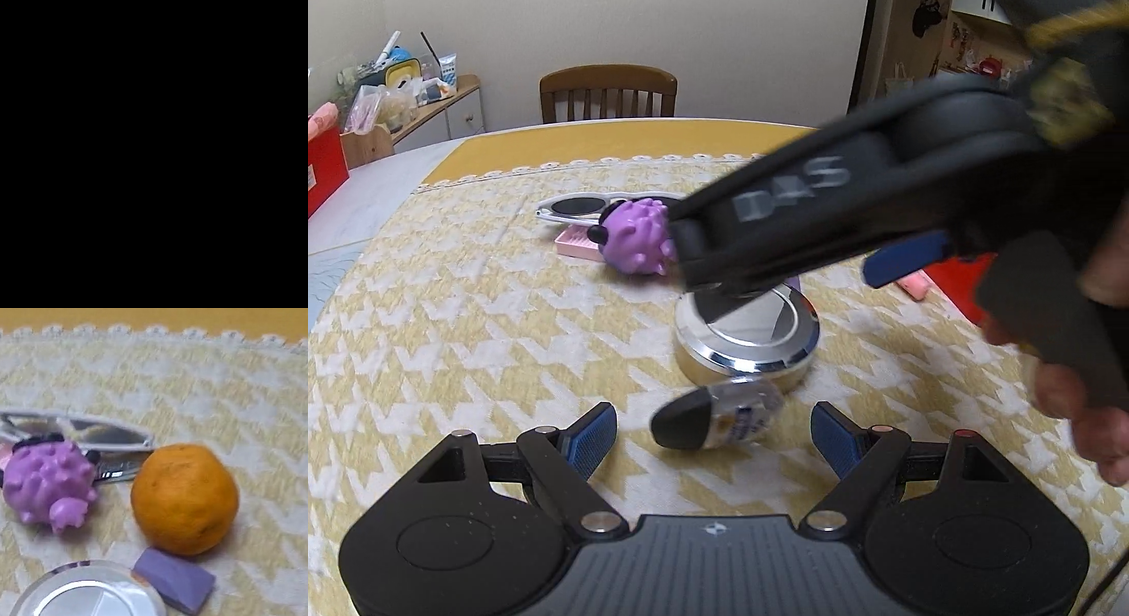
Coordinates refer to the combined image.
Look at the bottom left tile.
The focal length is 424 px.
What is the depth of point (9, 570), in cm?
23.5
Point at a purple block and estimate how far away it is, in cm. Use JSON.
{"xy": [176, 580], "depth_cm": 20.1}
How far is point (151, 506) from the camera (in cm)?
19.6
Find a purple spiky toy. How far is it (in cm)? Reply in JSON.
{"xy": [49, 486], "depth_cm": 21.6}
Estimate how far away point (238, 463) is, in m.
0.258
